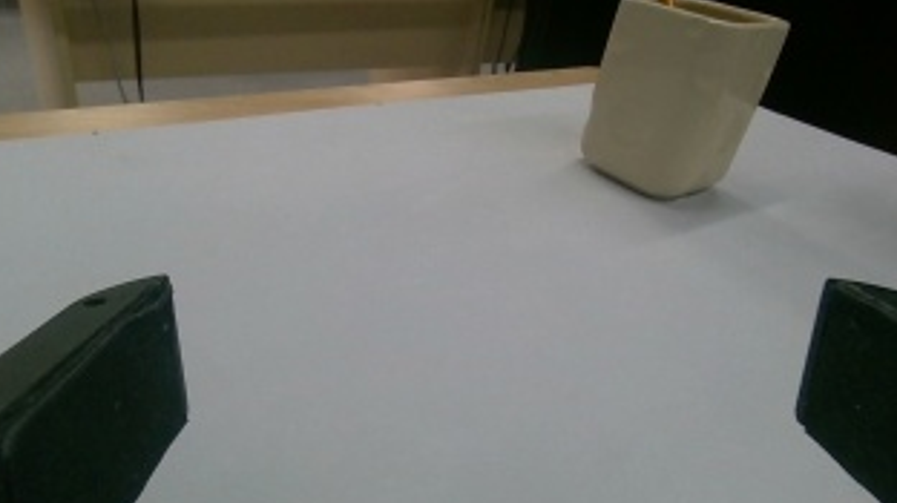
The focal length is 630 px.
Input: real length of the cup at pixel column 682, row 87 (centimeters)? Just the number.
Output: 13.6
Input: What width must the gripper clear to close on the cup at pixel column 682, row 87 (centimeters)? Just the number.
Output: 9.4
